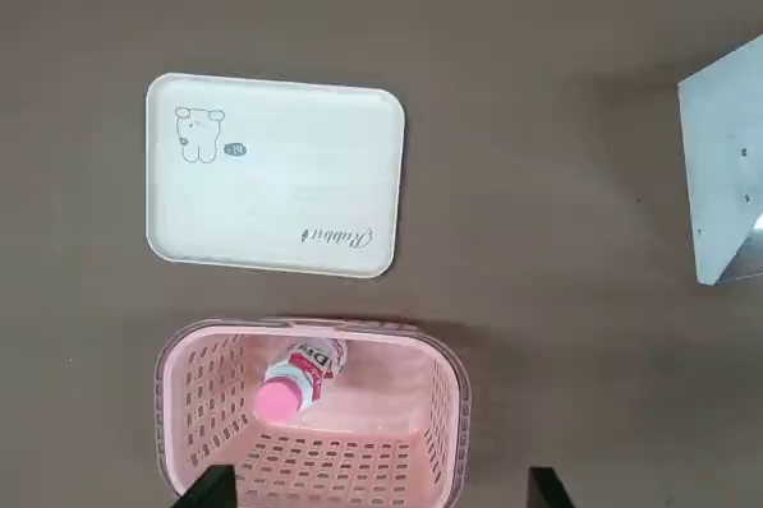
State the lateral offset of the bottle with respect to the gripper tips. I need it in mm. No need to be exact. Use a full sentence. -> The TCP must translate sideways to align with the bottle, by 101 millimeters left.
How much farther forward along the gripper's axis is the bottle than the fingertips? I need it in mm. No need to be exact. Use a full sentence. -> The fingertips would come level with the bottle after a forward move of 285 millimeters.
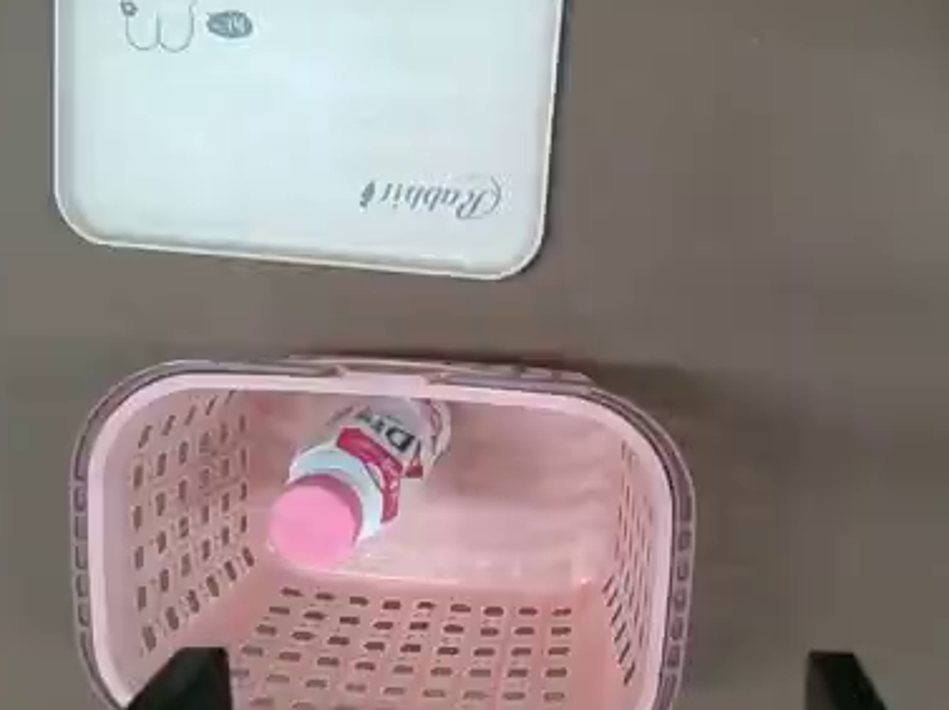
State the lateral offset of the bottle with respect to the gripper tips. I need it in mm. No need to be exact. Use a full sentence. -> The TCP must translate sideways to align with the bottle, by 101 millimeters left.
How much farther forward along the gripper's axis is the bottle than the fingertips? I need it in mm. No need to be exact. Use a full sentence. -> The fingertips would come level with the bottle after a forward move of 291 millimeters.
